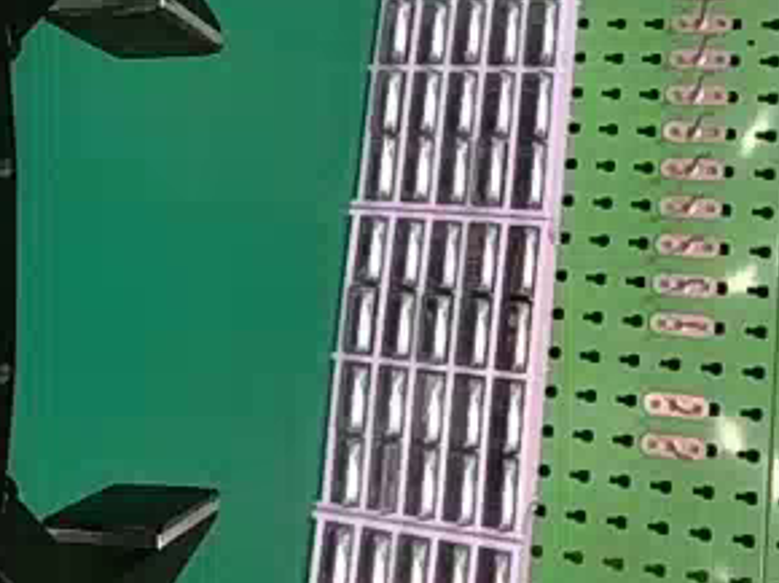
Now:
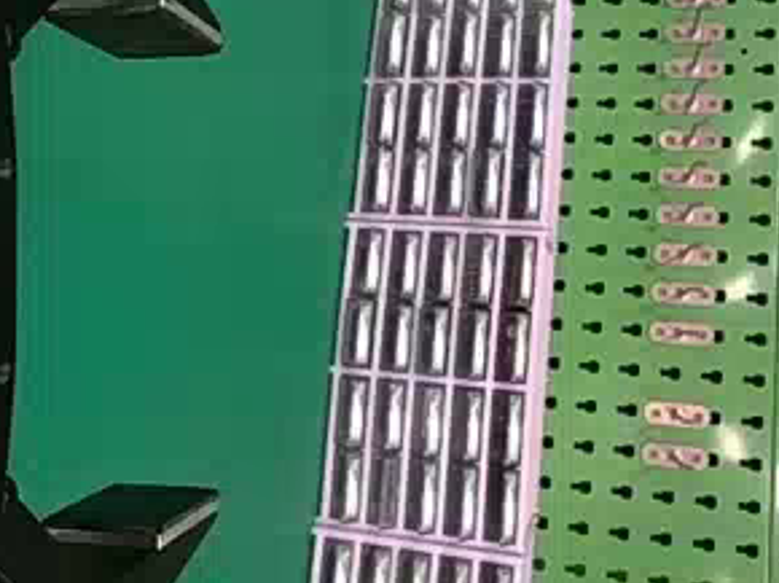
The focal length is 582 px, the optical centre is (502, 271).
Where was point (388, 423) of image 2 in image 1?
[389, 409]
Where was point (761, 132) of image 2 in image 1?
[766, 125]
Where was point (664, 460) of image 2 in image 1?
[663, 450]
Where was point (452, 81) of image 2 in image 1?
[457, 70]
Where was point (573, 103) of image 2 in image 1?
[578, 93]
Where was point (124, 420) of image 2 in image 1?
[129, 403]
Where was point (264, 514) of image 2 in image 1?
[266, 498]
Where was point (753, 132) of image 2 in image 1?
[758, 125]
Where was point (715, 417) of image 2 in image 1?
[714, 409]
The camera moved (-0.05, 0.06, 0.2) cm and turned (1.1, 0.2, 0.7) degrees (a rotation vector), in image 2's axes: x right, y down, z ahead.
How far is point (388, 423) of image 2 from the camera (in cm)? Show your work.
Same point in image 1: (389, 409)
Lens distortion: small
Without the rotation = (389, 409) rotated by (-1.1, -0.2, -0.7) degrees = (388, 422)
Disparity in y = 422 − 423 = -1 px, too small to triangulate
Estimated depth ≈ 61.1 cm
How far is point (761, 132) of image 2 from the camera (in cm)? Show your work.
Same point in image 1: (766, 125)
Lens distortion: small
Without the rotation = (766, 125) rotated by (-1.1, -0.2, -0.7) degrees = (761, 134)
Disparity in y = 134 − 132 = 2 px, too small to triangulate
Estimated depth ≈ 73.4 cm
